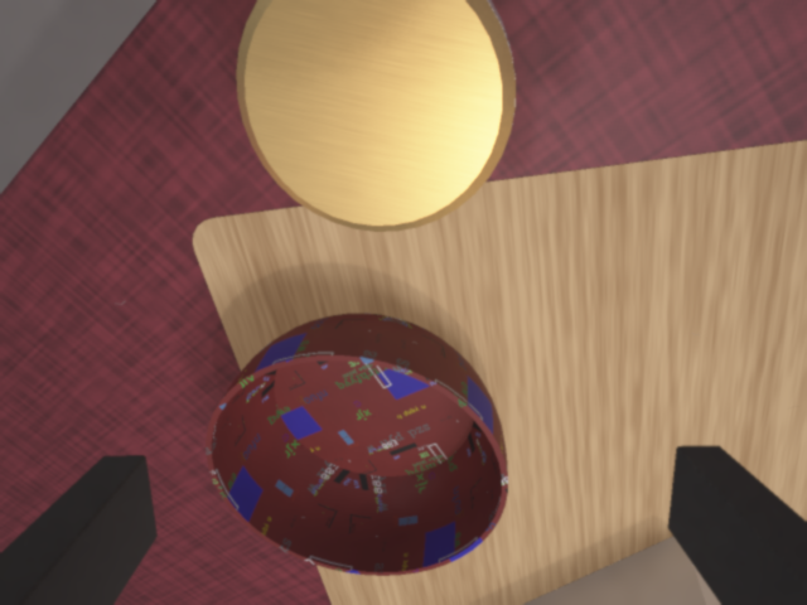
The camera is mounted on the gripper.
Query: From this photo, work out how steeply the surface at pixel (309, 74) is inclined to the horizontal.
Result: 0°.
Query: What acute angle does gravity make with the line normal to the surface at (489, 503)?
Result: 88°.
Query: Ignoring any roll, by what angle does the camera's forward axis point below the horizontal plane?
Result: 59°.
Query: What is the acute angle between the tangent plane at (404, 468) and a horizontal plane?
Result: 1°.
